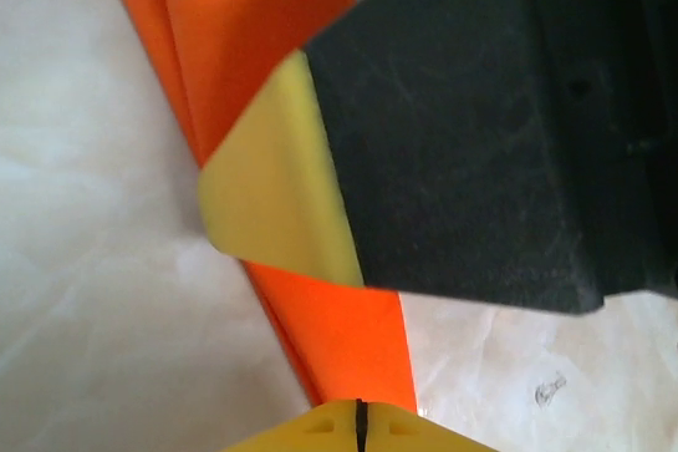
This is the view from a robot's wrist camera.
Before approaching the orange sheet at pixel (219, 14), the arm must first move 3 centimetres to the left and 7 centimetres up.
The z-distance from the camera to the orange sheet is 10 centimetres.
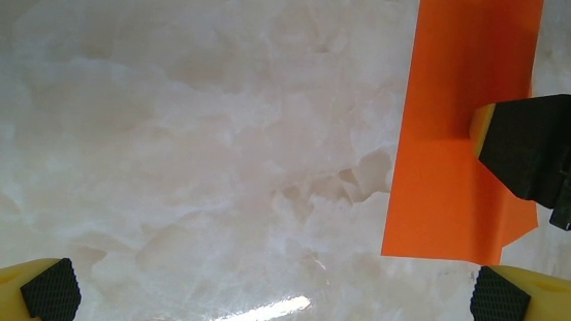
The z-distance from the camera to the orange sheet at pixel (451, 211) is 27 centimetres.
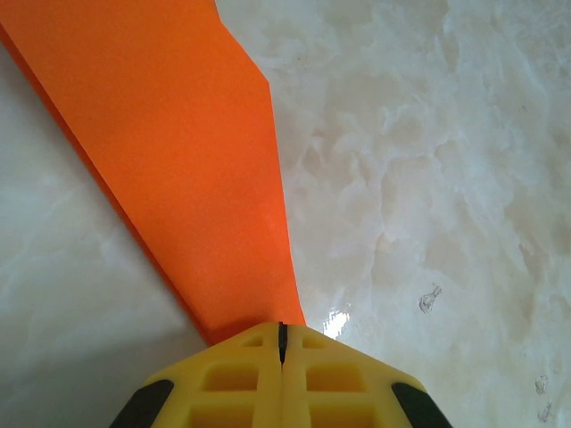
The z-distance from the camera to the orange sheet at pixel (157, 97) is 10 centimetres.
